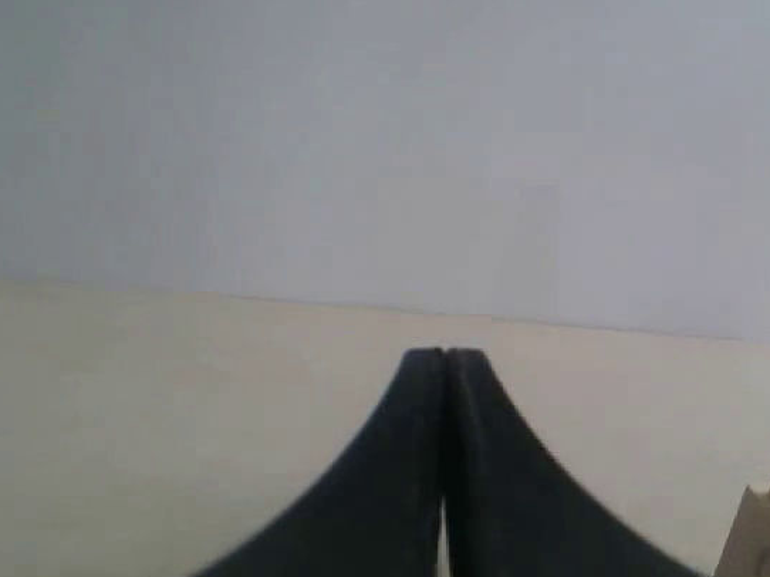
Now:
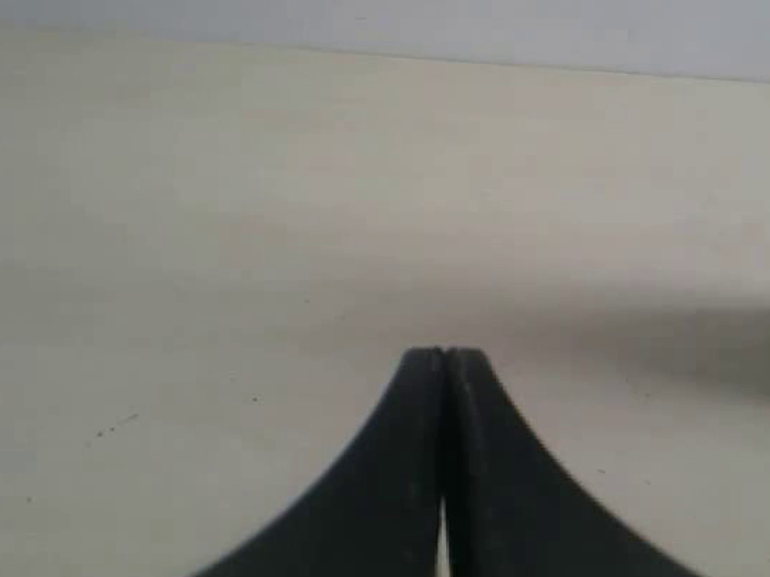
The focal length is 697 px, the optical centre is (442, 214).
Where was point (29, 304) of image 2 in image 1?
out of view
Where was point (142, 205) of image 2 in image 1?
[78, 481]
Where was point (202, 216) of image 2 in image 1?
[136, 493]
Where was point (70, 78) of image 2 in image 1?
[20, 335]
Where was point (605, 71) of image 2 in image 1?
[531, 319]
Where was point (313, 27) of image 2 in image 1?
[261, 279]
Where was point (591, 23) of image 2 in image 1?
[516, 278]
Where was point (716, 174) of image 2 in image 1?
[631, 432]
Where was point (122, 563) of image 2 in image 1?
out of view
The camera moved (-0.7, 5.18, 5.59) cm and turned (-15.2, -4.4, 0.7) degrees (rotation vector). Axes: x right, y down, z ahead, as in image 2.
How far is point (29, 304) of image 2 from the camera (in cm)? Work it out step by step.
Same point in image 1: out of view, so can't triangulate
Depth by eye ≈ 36.0 cm
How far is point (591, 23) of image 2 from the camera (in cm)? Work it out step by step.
Same point in image 1: (516, 278)
Lens distortion: small
Without the rotation = (516, 278) rotated by (15.2, 4.4, -0.7) degrees = (572, 90)
Parallax in y = 90 - 23 = 67 px
Pixels from centre = 90 - 214 = -124 px
Depth = (focal length × move down - pixels from centre × move ahead) / parallax = (697 × 5.18 - (-124) × 5.59) / 67 = (3610.46 - (-693.16)) / 67 = 4303.62 / 67 = 64.2 cm
